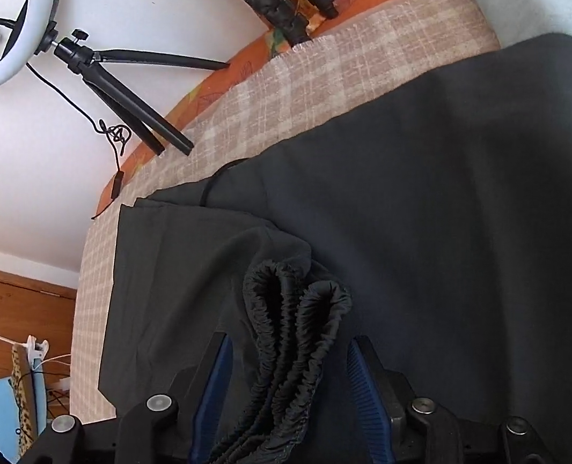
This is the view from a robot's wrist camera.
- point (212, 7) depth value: 293 mm
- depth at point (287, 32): 239 mm
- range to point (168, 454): 56 mm
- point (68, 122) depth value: 454 mm
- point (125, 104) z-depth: 306 mm
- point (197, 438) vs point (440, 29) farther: Point (440, 29)
